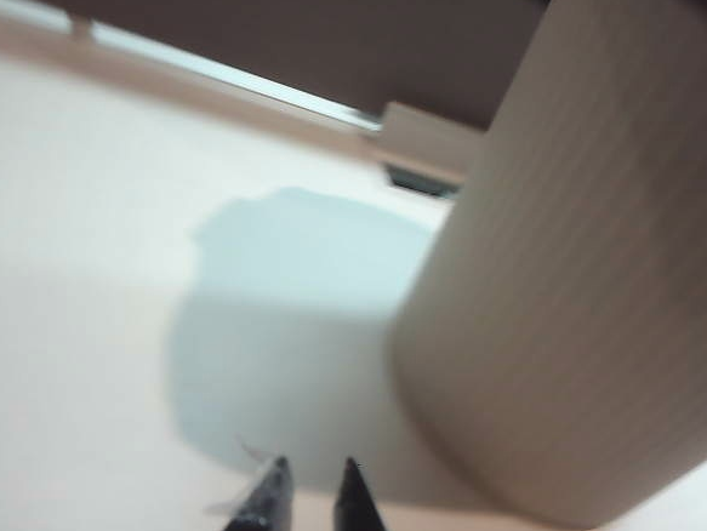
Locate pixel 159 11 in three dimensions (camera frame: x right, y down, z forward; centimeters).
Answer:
(-19.1, -25.1, 54.9)

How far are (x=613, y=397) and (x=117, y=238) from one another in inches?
11.19

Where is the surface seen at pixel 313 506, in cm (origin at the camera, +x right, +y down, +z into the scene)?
(-1.8, 10.8, 24.9)

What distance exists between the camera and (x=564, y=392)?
24.0 cm

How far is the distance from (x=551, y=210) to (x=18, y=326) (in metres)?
0.244

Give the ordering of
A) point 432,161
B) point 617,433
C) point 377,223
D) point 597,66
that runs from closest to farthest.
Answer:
point 597,66 < point 617,433 < point 377,223 < point 432,161

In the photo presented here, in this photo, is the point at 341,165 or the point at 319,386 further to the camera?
the point at 341,165

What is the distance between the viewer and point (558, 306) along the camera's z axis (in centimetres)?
22.4

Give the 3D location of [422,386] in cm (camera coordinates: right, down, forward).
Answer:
(3.9, 6.8, 30.9)

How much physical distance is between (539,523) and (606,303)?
0.151 metres

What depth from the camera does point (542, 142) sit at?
0.215 metres

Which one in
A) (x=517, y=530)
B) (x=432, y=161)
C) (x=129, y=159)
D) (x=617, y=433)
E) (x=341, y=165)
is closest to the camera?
(x=617, y=433)

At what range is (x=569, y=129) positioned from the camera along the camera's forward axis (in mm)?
203

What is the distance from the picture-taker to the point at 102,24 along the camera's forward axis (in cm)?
55.1

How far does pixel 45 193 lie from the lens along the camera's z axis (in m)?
0.348

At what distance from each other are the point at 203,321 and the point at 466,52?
0.465 meters

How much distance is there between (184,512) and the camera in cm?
22.5

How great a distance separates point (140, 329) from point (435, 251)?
0.532 feet

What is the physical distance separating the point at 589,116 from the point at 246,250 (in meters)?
0.248

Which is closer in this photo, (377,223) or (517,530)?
(517,530)

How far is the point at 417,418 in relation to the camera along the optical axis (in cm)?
31.7

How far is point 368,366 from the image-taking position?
1.100 feet

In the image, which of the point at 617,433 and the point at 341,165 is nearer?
the point at 617,433
